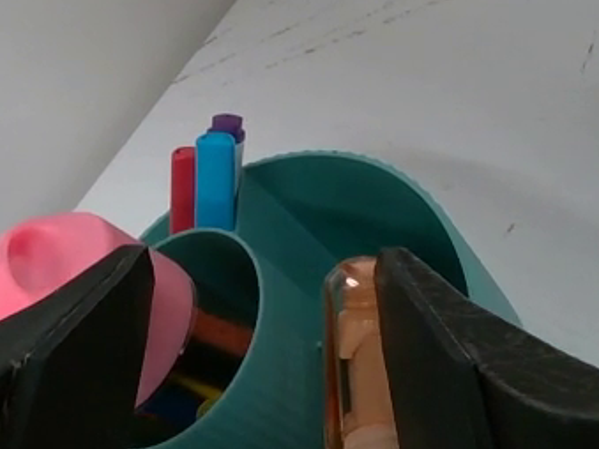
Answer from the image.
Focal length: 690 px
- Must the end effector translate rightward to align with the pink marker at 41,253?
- no
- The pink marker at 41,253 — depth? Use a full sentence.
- Relative to the camera, the pink marker at 41,253 sits at a depth of 151 millimeters.
